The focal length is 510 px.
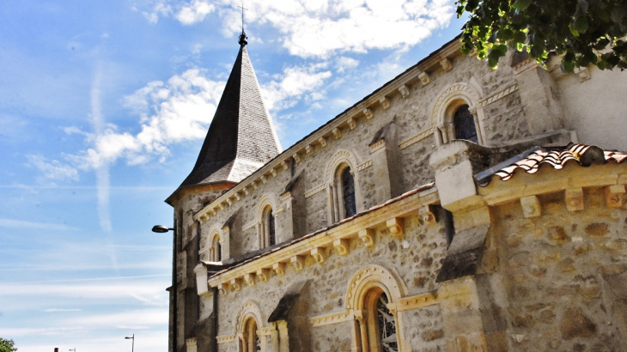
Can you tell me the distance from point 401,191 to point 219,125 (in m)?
15.9

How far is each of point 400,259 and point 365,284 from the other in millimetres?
988

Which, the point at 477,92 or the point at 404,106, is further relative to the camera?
the point at 404,106

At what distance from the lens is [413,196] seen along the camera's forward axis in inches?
315

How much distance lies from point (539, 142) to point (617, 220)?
105 inches

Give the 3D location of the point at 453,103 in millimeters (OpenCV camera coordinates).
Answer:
(3205, -1656, 11570)

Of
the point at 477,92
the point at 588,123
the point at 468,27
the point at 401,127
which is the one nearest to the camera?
the point at 468,27

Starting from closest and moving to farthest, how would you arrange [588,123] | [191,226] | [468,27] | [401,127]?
[468,27] → [588,123] → [401,127] → [191,226]

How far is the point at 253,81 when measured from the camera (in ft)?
93.2

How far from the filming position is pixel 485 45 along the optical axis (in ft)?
21.4

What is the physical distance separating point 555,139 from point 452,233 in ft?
9.32

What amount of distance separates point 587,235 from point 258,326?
7903 millimetres

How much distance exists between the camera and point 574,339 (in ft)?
19.4

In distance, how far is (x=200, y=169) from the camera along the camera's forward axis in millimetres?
24703

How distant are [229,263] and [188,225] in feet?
27.9

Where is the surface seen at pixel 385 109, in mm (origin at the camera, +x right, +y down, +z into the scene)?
(1877, -1743, 13273)

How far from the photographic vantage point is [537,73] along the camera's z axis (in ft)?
30.5

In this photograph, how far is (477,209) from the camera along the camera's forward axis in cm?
691

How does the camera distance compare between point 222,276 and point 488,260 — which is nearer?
point 488,260

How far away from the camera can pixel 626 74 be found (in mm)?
8398

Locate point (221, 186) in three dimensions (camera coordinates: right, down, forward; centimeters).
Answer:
(-420, 49, 2305)

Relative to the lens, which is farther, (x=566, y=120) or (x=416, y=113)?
(x=416, y=113)

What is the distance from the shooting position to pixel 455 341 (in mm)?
6418
